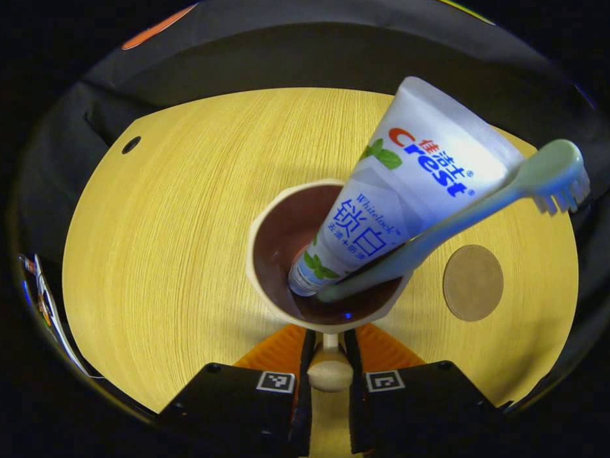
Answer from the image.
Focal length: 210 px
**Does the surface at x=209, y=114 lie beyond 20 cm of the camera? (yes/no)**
Yes

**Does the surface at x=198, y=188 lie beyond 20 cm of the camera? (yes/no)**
Yes

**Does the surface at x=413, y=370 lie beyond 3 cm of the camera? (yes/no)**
Yes

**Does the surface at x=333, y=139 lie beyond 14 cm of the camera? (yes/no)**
Yes

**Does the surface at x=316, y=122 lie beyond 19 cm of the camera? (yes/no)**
Yes

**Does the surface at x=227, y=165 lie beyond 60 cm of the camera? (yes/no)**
No

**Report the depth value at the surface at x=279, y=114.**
Around 27.3 cm

